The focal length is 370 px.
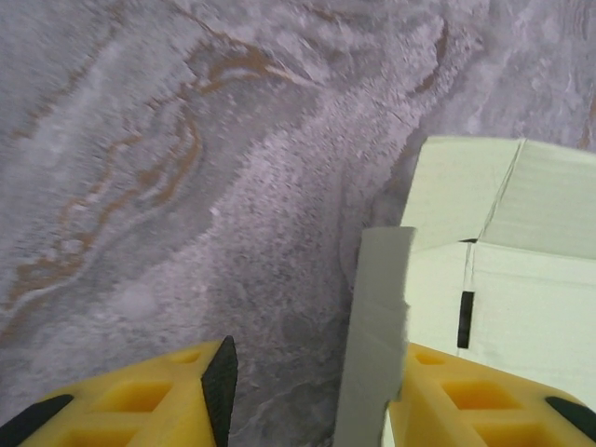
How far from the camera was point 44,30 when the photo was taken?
0.429 feet

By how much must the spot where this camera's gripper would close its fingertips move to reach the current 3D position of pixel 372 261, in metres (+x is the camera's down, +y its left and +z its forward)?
(-0.025, -0.017, 0.002)

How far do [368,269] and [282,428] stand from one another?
2.65 inches

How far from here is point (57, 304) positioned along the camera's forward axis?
0.119 metres

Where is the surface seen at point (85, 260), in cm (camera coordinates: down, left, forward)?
(1.2, 7.3, 12.2)

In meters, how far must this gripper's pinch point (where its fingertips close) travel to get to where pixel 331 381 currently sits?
0.040

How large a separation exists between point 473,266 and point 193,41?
134mm

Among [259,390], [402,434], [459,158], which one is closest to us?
[402,434]

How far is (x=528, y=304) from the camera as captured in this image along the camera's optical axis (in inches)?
5.24

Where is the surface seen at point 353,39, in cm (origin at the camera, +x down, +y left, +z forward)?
(-7.4, -2.0, 14.7)

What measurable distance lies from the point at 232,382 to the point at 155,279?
0.050 meters

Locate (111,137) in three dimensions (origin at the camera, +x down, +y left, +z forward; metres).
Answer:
(-0.031, 0.068, 0.129)

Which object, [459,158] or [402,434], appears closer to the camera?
[402,434]

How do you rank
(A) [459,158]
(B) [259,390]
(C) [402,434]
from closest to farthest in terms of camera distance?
(C) [402,434] → (A) [459,158] → (B) [259,390]

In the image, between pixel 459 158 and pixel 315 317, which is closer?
pixel 459 158

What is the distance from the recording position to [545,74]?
156 millimetres

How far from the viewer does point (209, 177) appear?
131 millimetres

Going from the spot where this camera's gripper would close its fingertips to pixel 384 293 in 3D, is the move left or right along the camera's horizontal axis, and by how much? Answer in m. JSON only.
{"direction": "right", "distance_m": 0.018}

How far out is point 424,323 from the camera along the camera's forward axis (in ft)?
0.412

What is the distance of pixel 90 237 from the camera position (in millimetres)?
123

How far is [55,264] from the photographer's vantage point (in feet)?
0.396

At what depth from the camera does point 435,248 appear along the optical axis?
12.8 cm

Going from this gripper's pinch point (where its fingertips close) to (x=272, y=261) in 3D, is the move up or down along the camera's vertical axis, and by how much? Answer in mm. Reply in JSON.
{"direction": "up", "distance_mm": 22}

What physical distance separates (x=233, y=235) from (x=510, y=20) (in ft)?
0.495

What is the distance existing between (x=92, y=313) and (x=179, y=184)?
51 mm

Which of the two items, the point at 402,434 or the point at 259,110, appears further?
the point at 259,110

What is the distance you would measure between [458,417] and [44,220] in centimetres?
13.3
